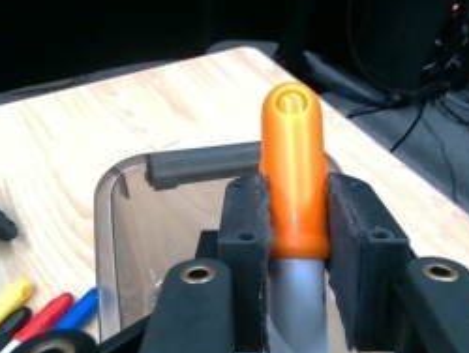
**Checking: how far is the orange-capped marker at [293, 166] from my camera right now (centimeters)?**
approximately 10.8 cm

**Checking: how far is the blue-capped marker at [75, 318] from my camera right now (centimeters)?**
approximately 30.5 cm

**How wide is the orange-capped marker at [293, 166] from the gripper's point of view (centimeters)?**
approximately 1.8 cm

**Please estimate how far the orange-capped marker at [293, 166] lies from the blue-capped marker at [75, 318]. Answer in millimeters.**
approximately 268 mm

